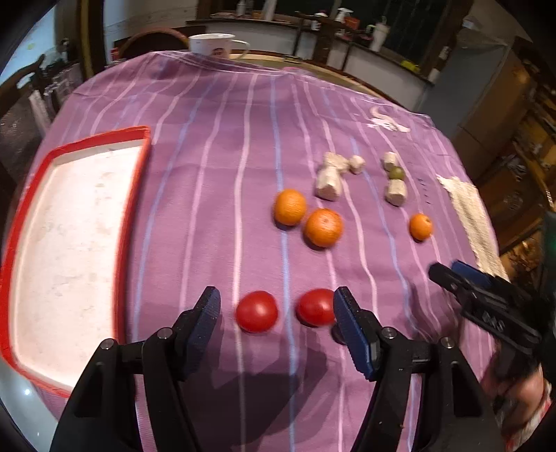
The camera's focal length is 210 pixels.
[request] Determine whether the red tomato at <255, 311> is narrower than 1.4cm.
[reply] no
